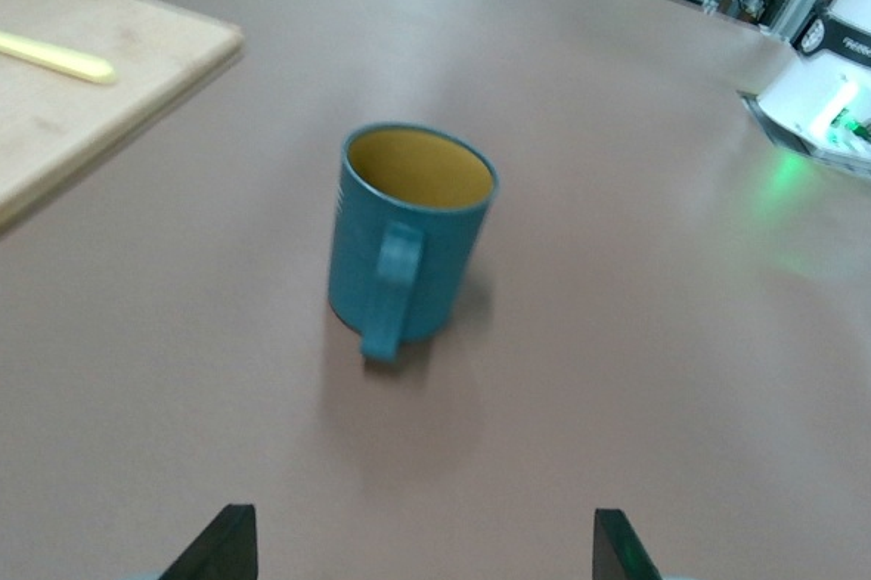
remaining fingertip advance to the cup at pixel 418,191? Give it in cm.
17.5 cm more.
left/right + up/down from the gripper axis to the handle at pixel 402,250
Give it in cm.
To center the handle at pixel 402,250 on the tool axis, the gripper moves 1.7 cm to the left and 7.7 cm up.
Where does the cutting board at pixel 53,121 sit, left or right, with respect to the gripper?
left
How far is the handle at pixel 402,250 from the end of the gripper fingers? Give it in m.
Around 0.126 m to the handle at pixel 402,250.
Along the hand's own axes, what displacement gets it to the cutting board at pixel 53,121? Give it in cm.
Move the gripper 25.0 cm to the left, 15.8 cm up and 21.0 cm forward.
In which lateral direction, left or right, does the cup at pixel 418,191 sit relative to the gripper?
Pretty sure it's left.
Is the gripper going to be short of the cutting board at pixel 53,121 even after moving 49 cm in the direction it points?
nope
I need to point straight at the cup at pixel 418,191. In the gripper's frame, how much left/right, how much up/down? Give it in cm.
Aligning the claw with the cup at pixel 418,191 in gripper coordinates takes 1.6 cm to the left and 11.1 cm up.
